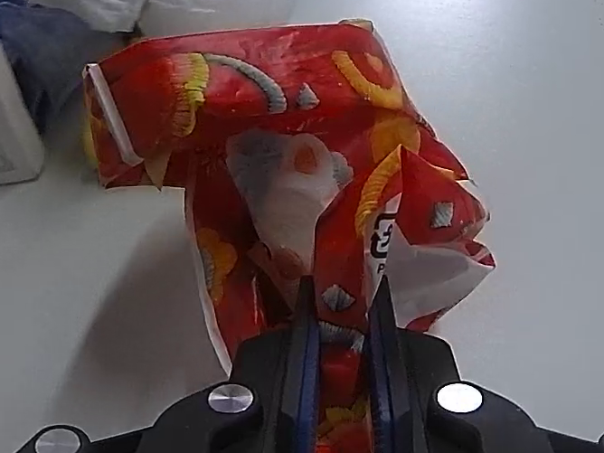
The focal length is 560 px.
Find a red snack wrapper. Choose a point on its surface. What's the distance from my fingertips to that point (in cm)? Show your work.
Where the fingertips would meet: at (347, 312), depth ≈ 12.9 cm
Red snack wrapper: at (296, 144), depth ≈ 12.3 cm
Forward = object depth − fingertip depth = 12.3 − 12.9 = -0.6 cm
Right of the fingertips ≈ -1.1 cm
Down from the fingertips ≈ -4.0 cm
Distance = √(forward² + right² + down²) = √((-0.6)² + (-1.1)² + (-4.0)²) = 4.2 cm
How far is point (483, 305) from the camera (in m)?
0.179
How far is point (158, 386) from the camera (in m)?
0.159
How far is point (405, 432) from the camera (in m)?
0.074
